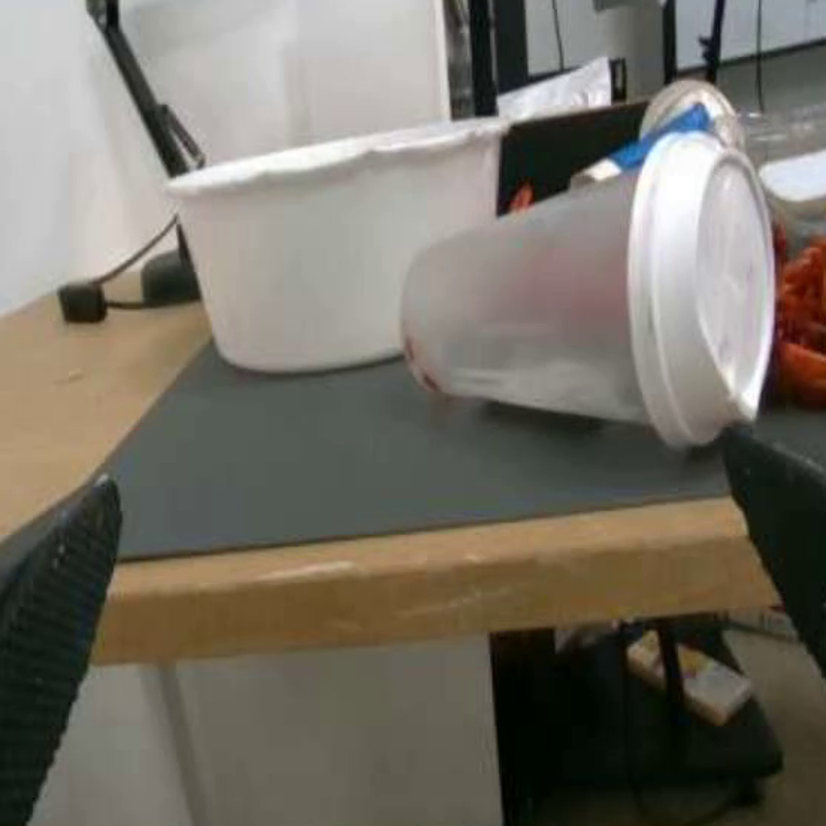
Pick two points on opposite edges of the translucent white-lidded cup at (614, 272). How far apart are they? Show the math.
Physical size ≈ 13.0 cm
Edge pixels: (458, 236), (773, 310)
Size in pixels = sqrt((773 - 458)^2 + (310 - 236)^2) = 324 px
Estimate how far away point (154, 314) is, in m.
0.652
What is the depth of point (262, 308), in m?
0.423
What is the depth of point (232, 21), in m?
0.814
